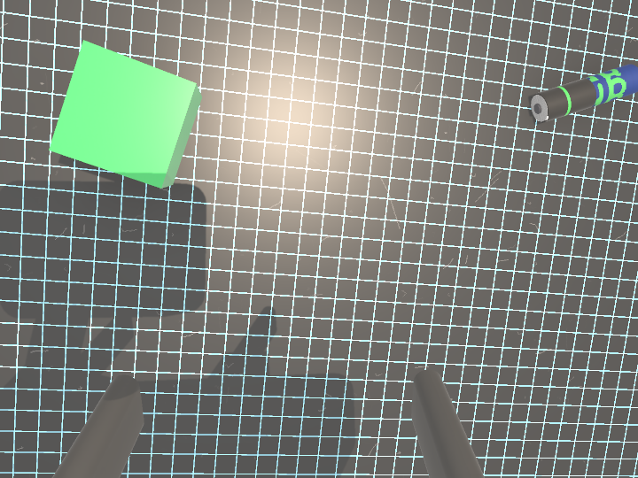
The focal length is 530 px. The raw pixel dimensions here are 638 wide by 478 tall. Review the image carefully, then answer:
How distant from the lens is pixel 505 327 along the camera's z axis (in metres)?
0.274

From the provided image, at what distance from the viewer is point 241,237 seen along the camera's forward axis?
246 mm

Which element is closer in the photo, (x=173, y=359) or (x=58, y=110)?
(x=58, y=110)

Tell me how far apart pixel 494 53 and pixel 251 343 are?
0.180 m

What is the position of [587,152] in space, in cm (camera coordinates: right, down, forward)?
(13.5, -4.3, 26.8)

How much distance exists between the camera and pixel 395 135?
0.825 feet

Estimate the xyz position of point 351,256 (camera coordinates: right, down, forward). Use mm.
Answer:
(15, 8, 256)

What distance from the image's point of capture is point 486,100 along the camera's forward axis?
0.256 metres

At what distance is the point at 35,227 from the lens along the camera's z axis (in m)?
0.231

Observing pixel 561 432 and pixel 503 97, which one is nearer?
pixel 503 97

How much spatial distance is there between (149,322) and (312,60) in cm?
14.0

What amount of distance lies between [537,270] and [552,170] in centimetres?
5.1

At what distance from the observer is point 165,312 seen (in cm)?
24.5

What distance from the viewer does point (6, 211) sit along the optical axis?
0.229m

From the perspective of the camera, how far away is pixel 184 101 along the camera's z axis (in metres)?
0.196

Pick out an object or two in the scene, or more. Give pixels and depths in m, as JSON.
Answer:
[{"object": "block", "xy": [126, 116], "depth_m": 0.193}, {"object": "battery", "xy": [585, 93], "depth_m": 0.248}]

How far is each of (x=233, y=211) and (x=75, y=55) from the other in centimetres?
9.2

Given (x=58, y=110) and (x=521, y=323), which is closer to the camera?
(x=58, y=110)
